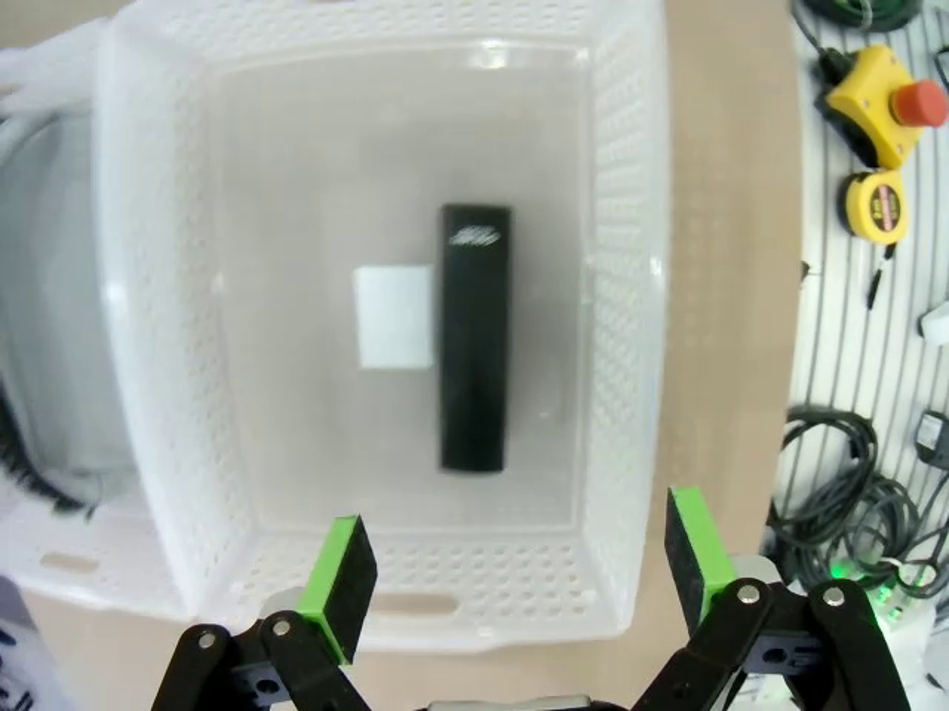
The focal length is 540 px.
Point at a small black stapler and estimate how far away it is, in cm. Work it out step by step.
Location: (475, 338)
Edge pixels: (469, 473), (476, 205)
Span in pixels = √((476 - 469)² + (473 - 205)²) = 268 px
True span ≈ 10.9 cm
Distance = focal length × true span / span in pixels = 540 × 10.9 / 268 = 22.0 cm
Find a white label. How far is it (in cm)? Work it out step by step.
Location: (393, 317)
Edge pixels: (393, 265), (393, 369)
Span in pixels = 369 - 265 = 104 px
True span ≈ 5.1 cm
Distance = focal length × true span / span in pixels = 540 × 5.1 / 104 = 26.5 cm
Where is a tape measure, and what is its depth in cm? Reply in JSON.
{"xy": [875, 200], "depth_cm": 33.0}
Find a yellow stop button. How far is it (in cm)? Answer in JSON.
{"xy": [878, 92], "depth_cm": 29.3}
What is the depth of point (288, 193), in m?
0.239
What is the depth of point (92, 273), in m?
0.229
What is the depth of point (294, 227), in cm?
24.4
